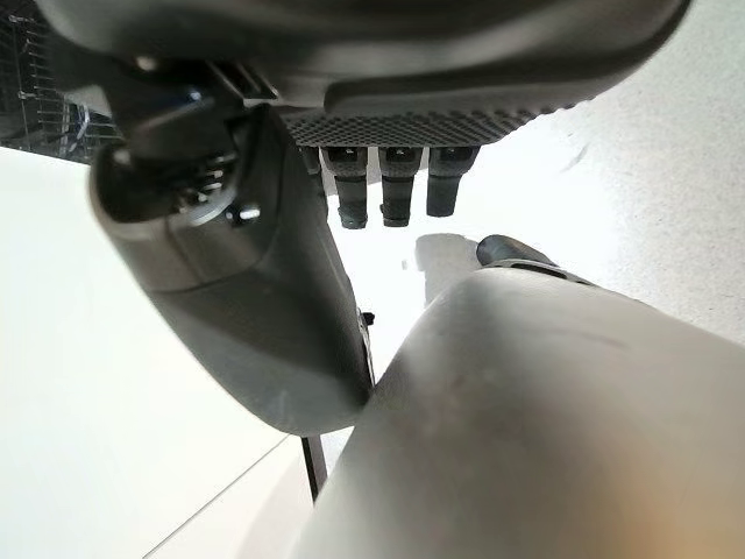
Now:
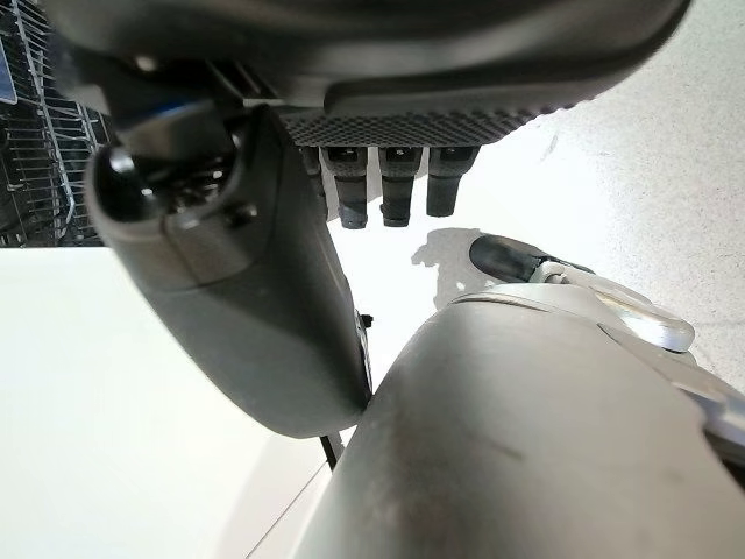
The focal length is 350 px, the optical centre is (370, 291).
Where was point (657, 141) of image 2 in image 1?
[684, 170]
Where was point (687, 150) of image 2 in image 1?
[711, 185]
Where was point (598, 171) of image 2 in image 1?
[621, 190]
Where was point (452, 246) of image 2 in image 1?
[462, 239]
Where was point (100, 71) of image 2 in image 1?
on the gripper
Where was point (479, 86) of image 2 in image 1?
on the gripper
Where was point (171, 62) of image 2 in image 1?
on the gripper
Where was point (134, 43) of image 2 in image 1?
on the gripper
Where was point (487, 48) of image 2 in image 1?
on the gripper
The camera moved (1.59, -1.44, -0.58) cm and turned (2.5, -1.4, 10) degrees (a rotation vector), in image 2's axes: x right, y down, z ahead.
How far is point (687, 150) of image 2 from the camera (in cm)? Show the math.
In image 1: (711, 185)
Lens distortion: small
With the camera's turn undone = (711, 185) rotated by (-2.5, 1.4, -10) degrees = (700, 141)
Parallax in x = 700 − 687 = 13 px
Pixels from centre = 700 − 370 = 330 px
Depth = (focal length × move right − pixels from centre × move ahead) / parallax = (350 × 1.59 − 330 × (-0.58)) / 13 = (556.5 − (-191.4)) / 13 = 747.9 / 13 = 57.5 cm
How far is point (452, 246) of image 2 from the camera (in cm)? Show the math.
In image 1: (462, 239)
Lens distortion: small
With the camera's turn undone = (462, 239) rotated by (-2.5, 1.4, -10) degrees = (461, 238)
Parallax in x = 461 − 452 = 9 px, too small to triangulate
Estimated depth ≈ 66.2 cm
